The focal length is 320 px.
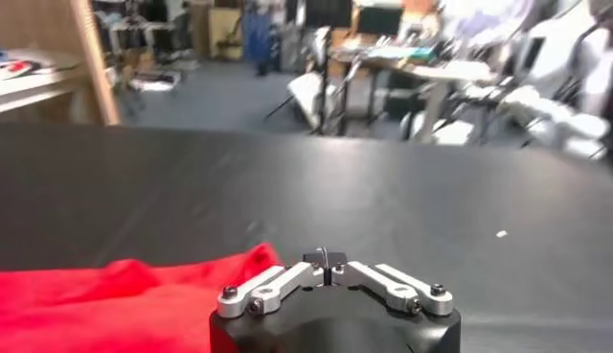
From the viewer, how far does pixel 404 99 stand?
3.743m

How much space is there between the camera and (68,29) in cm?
118.9

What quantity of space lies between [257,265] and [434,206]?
0.206 meters

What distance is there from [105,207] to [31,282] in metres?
0.106

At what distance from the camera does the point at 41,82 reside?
0.846m

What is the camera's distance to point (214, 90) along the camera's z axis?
4.439m

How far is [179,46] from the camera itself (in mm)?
5633

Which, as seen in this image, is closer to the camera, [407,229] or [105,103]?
[407,229]

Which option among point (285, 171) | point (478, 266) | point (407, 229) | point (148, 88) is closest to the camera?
point (478, 266)

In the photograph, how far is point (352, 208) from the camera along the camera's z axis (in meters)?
0.333

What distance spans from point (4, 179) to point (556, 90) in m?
1.930

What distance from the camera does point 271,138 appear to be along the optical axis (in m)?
0.502

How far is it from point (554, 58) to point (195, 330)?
180.9 cm

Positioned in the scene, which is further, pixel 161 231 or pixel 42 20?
pixel 42 20

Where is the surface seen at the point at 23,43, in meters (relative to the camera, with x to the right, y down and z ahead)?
(-1.062, -0.515, 1.167)

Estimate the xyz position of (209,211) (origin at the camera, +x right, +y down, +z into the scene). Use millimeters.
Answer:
(-99, 29, 313)

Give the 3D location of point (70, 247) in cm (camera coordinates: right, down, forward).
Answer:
(-19.5, 5.4, 25.5)

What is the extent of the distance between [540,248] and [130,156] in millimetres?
475

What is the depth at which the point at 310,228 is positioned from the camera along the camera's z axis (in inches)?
11.75

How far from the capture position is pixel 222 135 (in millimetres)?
498

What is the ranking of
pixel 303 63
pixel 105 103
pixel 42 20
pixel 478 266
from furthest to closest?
pixel 303 63, pixel 42 20, pixel 105 103, pixel 478 266

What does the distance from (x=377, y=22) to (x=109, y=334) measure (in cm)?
403.5

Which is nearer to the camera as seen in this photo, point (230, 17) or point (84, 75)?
point (84, 75)
